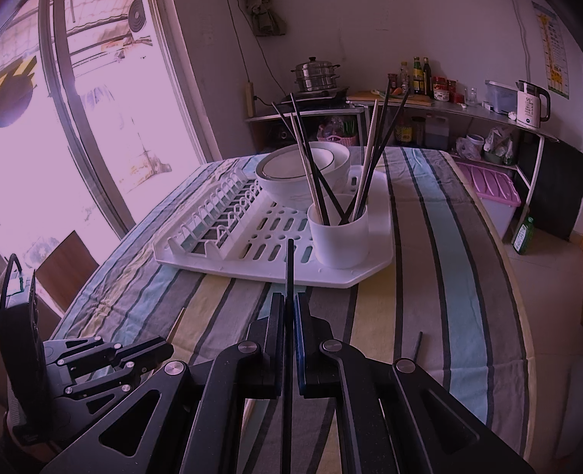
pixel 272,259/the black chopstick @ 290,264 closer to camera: the black chopstick @ 290,264
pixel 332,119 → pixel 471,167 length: 92.7 cm
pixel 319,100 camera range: 110.6 cm
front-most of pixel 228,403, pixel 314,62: pixel 228,403
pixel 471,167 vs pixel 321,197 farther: pixel 471,167
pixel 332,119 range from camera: 120.5 cm
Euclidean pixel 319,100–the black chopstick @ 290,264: 122.6 cm
